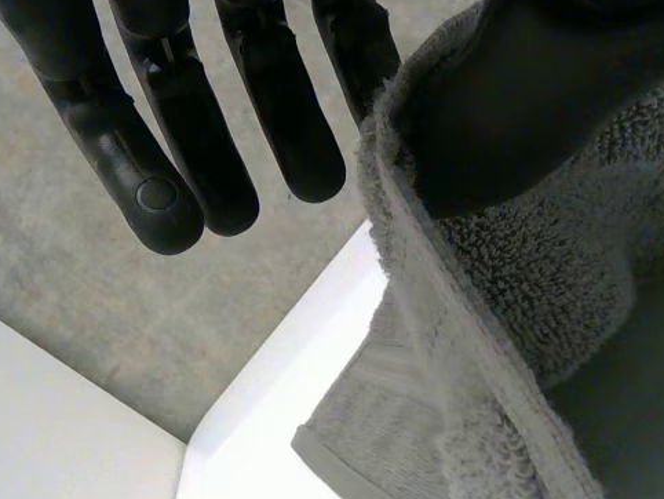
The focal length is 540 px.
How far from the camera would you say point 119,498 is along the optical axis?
1.863 feet

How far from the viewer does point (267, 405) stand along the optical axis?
0.569m

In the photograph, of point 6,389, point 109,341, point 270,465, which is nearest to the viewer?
point 270,465

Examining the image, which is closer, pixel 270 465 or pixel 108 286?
pixel 270 465

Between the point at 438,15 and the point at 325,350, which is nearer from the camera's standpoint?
the point at 325,350

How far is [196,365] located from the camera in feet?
2.414

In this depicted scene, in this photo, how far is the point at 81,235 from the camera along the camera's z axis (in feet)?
2.233

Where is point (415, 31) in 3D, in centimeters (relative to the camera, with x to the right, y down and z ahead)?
(10.7, -28.2, 69.4)

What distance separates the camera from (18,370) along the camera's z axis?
2.047 ft

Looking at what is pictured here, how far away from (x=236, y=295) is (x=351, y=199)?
0.202m

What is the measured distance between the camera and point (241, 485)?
1.586 ft

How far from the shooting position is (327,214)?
0.722 meters

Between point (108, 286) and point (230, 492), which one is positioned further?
point (108, 286)

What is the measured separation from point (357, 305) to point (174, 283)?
0.275 metres

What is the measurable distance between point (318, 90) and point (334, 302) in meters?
0.274

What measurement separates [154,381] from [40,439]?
0.608 feet

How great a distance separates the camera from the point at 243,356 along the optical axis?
741 millimetres

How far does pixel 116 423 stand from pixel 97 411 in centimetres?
2.8

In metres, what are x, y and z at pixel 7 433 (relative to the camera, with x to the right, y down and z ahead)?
(-0.327, 0.186, 0.535)

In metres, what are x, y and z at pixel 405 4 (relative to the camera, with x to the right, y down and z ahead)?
(0.094, -0.312, 0.685)

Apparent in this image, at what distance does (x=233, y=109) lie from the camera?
0.678 metres

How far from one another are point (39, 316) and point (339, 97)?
0.483 metres

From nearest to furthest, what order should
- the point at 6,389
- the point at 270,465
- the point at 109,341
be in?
the point at 270,465 < the point at 6,389 < the point at 109,341
